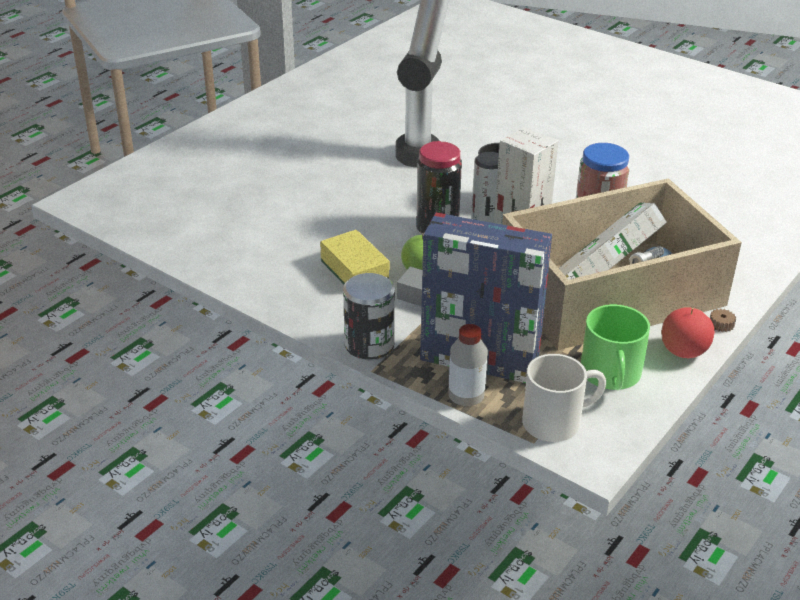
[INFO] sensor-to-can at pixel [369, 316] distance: 5.3 ft
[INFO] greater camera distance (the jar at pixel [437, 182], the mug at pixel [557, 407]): the jar
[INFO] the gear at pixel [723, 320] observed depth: 5.6 ft
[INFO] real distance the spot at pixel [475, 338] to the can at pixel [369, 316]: 0.6 ft
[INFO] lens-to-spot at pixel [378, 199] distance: 6.6 ft
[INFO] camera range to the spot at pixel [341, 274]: 5.9 ft
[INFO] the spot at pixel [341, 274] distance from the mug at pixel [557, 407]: 1.5 ft
